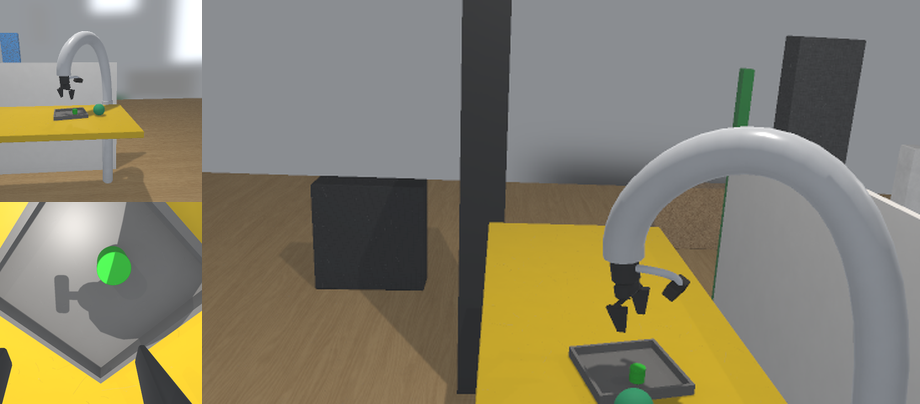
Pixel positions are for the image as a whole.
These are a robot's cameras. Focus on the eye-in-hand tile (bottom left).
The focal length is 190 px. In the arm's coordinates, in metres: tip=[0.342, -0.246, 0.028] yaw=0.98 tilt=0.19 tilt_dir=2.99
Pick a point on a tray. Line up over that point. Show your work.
Tray: at (72, 294)
Going straight down, the gripper lands at: (84, 291)
Error right in the picture ≈ -0.013 m
Error up in the picture ≈ -0.003 m
Picture right, in the arm's axes = (cos(yaw), sin(yaw)) = (cos(0.98), sin(0.98)) = (0.557, 0.830)
Picture up, in the arm's axes = (-sin(yaw), cos(yaw)) = (-0.830, 0.557)
Move = error right × picture right + error up × picture up = -0.013 × (0.557, 0.830) + (-0.003) × (-0.830, 0.557) = (-0.005, -0.012) m
New position = tip + move = (0.342, -0.246) + (-0.005, -0.012) = (0.337, -0.258) m
Length of the move = √((-0.005)² + (-0.012)²) = 0.013 m
Lined up before the move (within 0.02 m)? 0.013 < 0.02, so yes
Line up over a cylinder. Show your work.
Cylinder: at (113, 266)
Going straight down, the gripper lands at: (84, 291)
Error right in the picture ≈ 0.027 m
Error up in the picture ≈ 0.035 m
Picture right, in the arm's axes = (cos(yaw), sin(yaw)) = (cos(0.98), sin(0.98)) = (0.557, 0.830)
Picture up, in the arm's axes = (-sin(yaw), cos(yaw)) = (-0.830, 0.557)
Move = error right × picture right + error up × picture up = 0.027 × (0.557, 0.830) + 0.035 × (-0.830, 0.557) = (-0.014, 0.042) m
New position = tip + move = (0.342, -0.246) + (-0.014, 0.042) = (0.328, -0.204) m
Length of the move = √((-0.014)² + 0.042²) = 0.044 m
Lined up before the move (within 0.02 m)? 0.044 ≥ 0.02, so no
